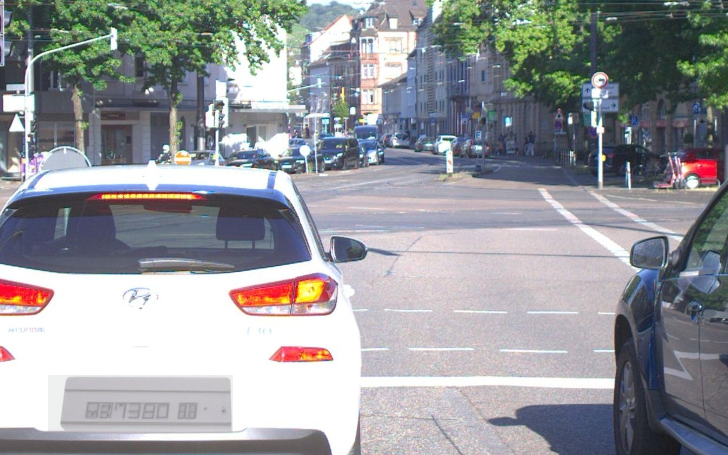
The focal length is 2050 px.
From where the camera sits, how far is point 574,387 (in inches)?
539

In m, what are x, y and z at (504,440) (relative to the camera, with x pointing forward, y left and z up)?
(11.04, -0.75, -1.14)

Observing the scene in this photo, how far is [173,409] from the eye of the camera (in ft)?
26.5

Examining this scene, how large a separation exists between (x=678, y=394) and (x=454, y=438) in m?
2.11

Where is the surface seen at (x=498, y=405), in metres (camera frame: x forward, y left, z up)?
(12.61, -0.82, -1.08)

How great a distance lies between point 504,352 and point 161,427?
805 cm

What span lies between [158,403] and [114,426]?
21 cm

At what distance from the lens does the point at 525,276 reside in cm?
2595

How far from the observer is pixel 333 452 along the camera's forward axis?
8.06 meters

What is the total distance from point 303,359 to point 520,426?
12.2 feet

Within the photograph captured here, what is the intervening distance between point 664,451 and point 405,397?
12.0ft

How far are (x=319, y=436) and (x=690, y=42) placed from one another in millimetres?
72547

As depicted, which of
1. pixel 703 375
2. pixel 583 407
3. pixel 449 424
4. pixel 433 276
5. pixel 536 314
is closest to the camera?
pixel 703 375

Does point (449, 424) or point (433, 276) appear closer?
point (449, 424)

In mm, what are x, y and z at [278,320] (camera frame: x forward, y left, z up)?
(8192, 345, -369)

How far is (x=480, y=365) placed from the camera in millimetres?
15007

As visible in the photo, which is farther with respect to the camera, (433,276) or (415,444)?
(433,276)

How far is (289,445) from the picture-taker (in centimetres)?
808

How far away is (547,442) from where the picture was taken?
436 inches

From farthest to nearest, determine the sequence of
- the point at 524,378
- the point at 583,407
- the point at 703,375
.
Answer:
the point at 524,378 → the point at 583,407 → the point at 703,375

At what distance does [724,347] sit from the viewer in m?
8.05

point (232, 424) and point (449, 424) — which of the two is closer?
point (232, 424)

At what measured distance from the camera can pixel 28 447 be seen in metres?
8.07
